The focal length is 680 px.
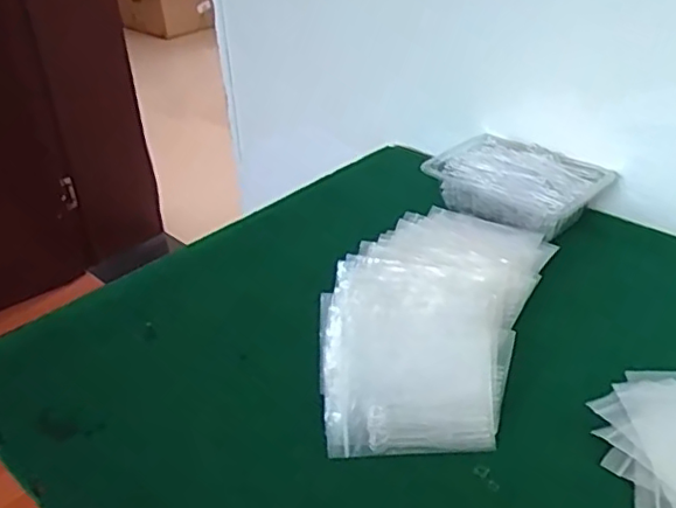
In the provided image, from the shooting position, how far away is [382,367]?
50.3 centimetres

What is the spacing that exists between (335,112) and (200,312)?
0.560 meters

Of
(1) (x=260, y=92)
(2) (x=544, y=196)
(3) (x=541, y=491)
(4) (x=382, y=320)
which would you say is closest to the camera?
(3) (x=541, y=491)

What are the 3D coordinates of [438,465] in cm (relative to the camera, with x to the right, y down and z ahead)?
(7.2, 15.2, 49.2)

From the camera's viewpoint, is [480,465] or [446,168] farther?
[446,168]

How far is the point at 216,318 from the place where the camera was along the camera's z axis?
63.1cm

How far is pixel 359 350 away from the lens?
1.663 ft

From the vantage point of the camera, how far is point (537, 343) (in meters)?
0.578

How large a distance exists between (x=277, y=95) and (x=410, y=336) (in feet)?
2.191

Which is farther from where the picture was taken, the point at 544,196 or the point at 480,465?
the point at 544,196

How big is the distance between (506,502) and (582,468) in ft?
0.192

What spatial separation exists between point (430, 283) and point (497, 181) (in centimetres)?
21.8

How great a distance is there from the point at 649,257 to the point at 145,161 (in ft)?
5.598

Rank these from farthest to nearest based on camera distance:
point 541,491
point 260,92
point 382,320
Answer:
point 260,92
point 382,320
point 541,491

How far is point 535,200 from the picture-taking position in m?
0.698

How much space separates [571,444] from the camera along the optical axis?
0.494 meters

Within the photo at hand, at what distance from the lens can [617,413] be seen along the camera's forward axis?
506 mm

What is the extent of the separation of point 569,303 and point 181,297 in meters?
0.355

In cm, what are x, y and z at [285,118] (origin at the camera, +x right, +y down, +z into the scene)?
(-8.5, -21.8, 109.8)

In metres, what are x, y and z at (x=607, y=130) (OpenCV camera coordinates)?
(0.303, -0.139, 0.769)

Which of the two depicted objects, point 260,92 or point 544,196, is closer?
point 544,196

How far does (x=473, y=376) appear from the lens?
0.502 m

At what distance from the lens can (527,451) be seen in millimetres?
491
